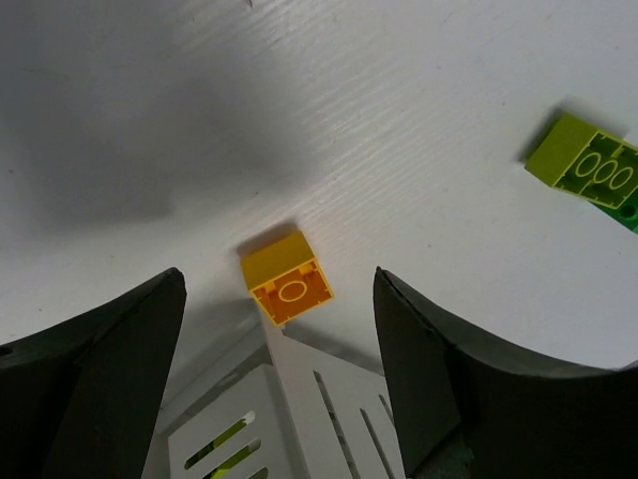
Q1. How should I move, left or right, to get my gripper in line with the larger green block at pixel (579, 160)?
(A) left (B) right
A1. B

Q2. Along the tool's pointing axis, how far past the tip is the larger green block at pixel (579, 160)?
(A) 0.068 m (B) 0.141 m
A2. A

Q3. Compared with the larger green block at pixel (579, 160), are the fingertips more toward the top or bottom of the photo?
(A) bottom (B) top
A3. A

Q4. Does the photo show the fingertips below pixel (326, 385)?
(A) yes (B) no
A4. B

